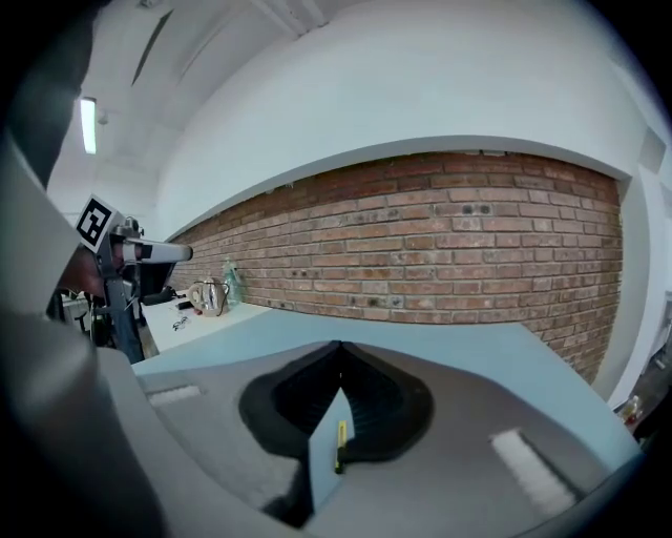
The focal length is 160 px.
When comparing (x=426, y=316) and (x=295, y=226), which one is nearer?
(x=426, y=316)

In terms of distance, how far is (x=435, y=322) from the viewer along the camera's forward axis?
21.69 inches

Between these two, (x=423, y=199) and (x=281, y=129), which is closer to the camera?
(x=423, y=199)

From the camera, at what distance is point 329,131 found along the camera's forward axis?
0.507 metres

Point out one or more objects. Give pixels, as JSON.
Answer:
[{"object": "knife", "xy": [339, 447]}]

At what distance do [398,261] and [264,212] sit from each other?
0.764 metres

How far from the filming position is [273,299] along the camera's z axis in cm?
86.7

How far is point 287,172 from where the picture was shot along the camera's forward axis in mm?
611

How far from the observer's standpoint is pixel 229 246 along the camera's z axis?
3.334ft

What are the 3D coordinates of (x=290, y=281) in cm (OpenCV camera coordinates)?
(-24.8, 7.2, 80.5)

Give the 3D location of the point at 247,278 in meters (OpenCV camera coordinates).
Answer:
(-0.589, 0.076, 0.951)

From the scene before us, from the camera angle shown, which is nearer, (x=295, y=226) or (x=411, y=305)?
(x=411, y=305)

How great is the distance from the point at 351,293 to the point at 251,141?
959 mm

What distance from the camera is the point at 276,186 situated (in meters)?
0.730

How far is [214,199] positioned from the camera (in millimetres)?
847

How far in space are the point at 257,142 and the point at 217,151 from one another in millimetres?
492

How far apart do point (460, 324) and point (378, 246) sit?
450mm

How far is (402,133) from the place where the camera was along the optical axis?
1.353 ft
